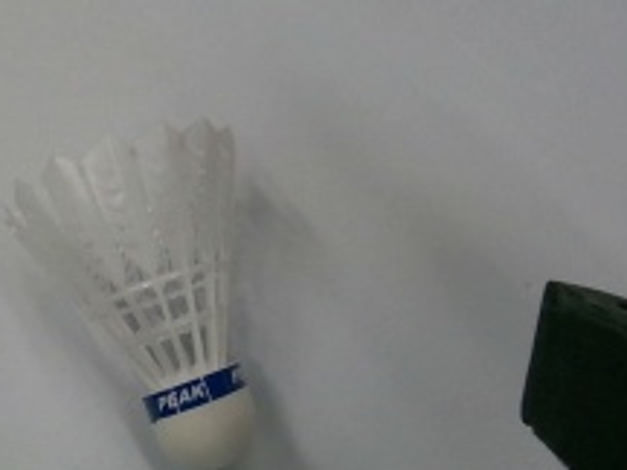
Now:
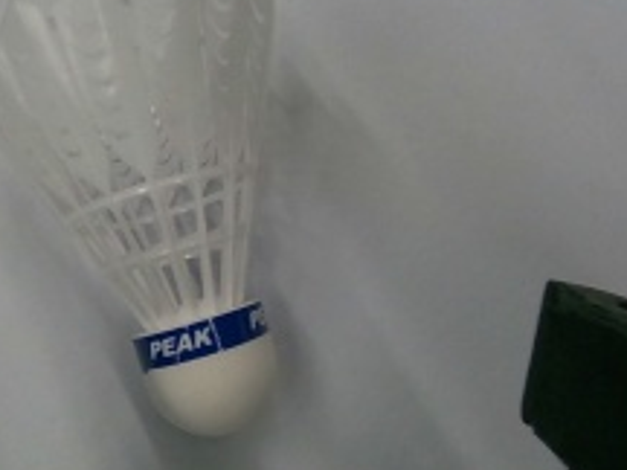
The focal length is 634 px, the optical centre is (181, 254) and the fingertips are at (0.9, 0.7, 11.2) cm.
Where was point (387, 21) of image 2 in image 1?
[322, 145]
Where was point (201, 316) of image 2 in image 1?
[195, 376]
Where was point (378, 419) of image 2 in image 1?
[340, 454]
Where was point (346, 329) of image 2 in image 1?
[308, 383]
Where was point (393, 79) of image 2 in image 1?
[330, 188]
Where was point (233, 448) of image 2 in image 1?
out of view
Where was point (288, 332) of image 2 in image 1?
[263, 388]
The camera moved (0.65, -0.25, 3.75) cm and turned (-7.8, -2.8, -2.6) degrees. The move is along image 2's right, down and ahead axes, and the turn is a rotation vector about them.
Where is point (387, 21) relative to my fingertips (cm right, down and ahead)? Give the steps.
In image 1: (322, 145)
Lens distortion: small
Without the rotation = (322, 145) rotated by (7.8, 2.8, 2.6) degrees = (367, 59)
Shift in y = 59 - 21 = 38 px
Pixels from centre = 59 - 254 = -195 px
Depth = (focal length * move down - pixels from centre * move ahead) / shift = (634 * (-0.25) - (-195) * 3.75) / 38 = (-158.5 - (-731.25)) / 38 = 572.75 / 38 = 15.1 cm
Right of the camera = (x - centre x) * depth / focal length = (387 - 181) * 15.1 / 634 = 4.9 cm
Down from the camera = (y - centre y) * depth / focal length = (21 - 254) * 15.1 / 634 = -5.5 cm
From the fingertips = (right, down, depth) - fingertips = (4.9, -5.5, 15.1) - (0.9, 0.7, 11.2) = (4.0, -6.2, 3.9) cm
Between the fingers? no
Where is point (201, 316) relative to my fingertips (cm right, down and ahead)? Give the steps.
In image 1: (195, 376)
Lens distortion: small
Without the rotation = (195, 376) rotated by (7.8, 2.8, 2.6) degrees = (222, 290)
Shift in y = 290 - 316 = -26 px
Pixels from centre = 290 - 254 = 36 px
Depth = (focal length * move down - pixels from centre * move ahead) / shift = (634 * (-0.25) - 36 * 3.75) / (-26) = (-158.5 - 135) / (-26) = -293.5 / (-26) = 11.3 cm
Right of the camera = (x - centre x) * depth / focal length = (201 - 181) * 11.3 / 634 = 0.4 cm
Down from the camera = (y - centre y) * depth / focal length = (316 - 254) * 11.3 / 634 = 1.1 cm
From the fingertips = (right, down, depth) - fingertips = (0.4, 1.1, 11.3) - (0.9, 0.7, 11.2) = (-0.5, 0.4, 0.1) cm
Between the fingers? yes
